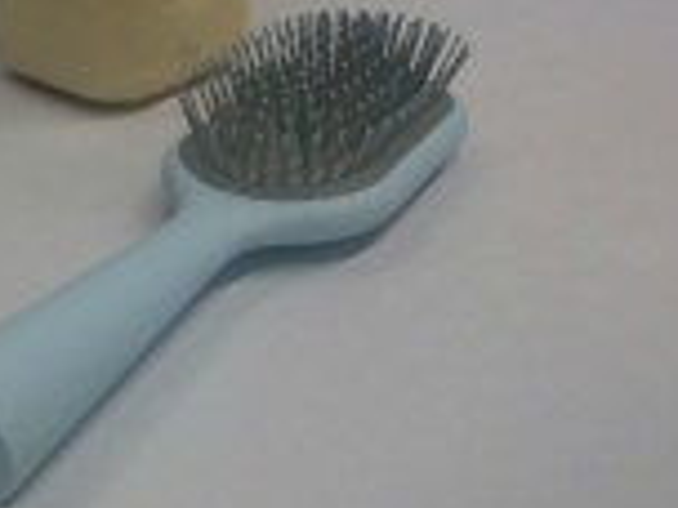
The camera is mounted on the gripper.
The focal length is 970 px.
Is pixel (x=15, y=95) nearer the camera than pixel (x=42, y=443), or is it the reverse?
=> Pixel (x=42, y=443).
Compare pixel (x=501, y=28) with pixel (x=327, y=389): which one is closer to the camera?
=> Pixel (x=327, y=389).
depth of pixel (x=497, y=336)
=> 24.9 centimeters.
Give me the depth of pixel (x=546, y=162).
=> 33.1 centimeters.
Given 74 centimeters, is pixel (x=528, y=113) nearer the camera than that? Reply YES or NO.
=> YES.
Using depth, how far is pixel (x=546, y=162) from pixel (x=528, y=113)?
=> 3.9 centimeters.
